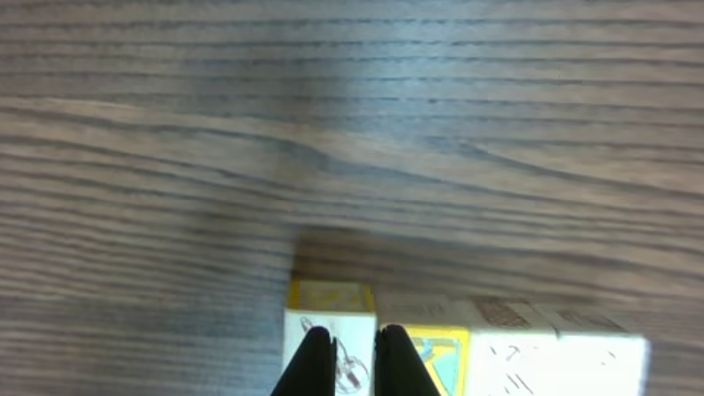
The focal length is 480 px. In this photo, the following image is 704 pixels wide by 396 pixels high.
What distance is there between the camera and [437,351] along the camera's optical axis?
0.15m

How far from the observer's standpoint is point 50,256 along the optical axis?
6.73 inches

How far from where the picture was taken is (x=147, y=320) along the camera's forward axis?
17.7 cm

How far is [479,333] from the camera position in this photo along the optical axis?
0.509 ft

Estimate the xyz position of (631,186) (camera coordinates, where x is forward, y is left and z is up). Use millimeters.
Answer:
(181, -106, 5)

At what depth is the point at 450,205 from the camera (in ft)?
0.58

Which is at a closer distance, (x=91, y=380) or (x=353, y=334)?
(x=353, y=334)

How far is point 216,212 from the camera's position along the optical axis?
17.2 centimetres

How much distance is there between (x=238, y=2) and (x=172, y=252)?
9.2 centimetres

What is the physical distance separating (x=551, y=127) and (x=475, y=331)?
80 mm

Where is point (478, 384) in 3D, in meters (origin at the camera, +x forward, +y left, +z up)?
(0.158, -0.041, -0.061)

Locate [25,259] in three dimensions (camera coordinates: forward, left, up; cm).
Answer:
(17.0, 11.8, -2.2)

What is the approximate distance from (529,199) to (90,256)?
16.3 centimetres

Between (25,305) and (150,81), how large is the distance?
0.09 meters

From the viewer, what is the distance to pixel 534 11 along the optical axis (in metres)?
0.17

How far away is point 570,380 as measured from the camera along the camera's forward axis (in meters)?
0.16

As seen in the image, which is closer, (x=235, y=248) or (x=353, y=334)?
(x=353, y=334)

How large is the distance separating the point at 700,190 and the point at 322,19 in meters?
0.16

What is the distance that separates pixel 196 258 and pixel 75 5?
9.6cm

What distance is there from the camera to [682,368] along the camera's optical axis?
19.6 centimetres
